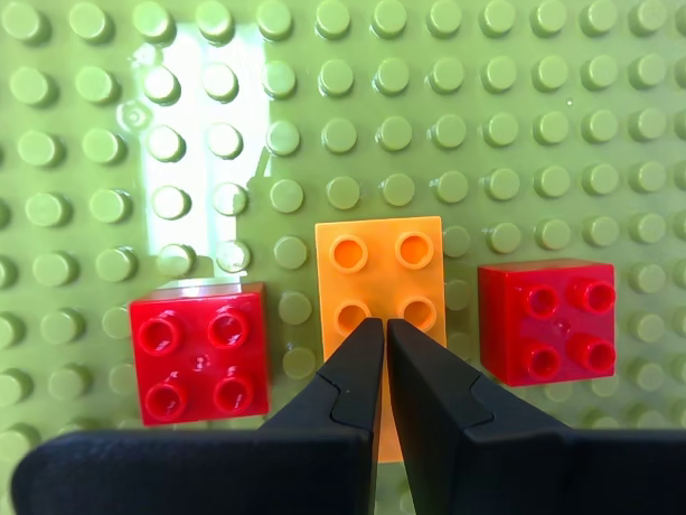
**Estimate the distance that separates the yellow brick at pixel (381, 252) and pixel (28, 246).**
0.095m

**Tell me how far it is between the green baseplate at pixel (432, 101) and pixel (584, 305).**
0.069m

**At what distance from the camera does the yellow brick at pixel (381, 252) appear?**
0.111m

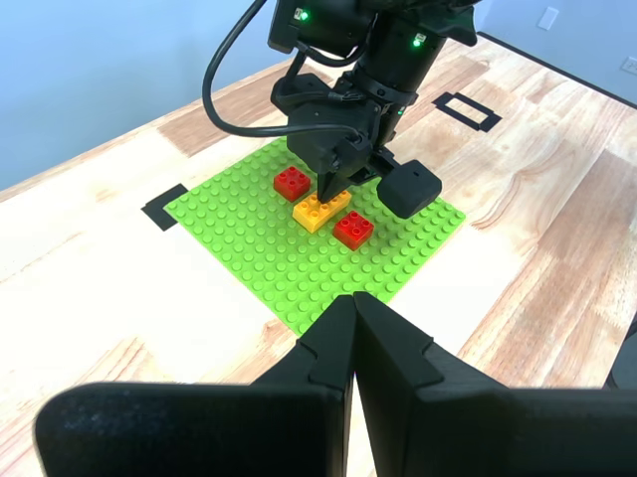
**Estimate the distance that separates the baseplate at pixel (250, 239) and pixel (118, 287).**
0.136m

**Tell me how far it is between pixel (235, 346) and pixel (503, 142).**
0.474m

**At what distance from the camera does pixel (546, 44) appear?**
2.425m

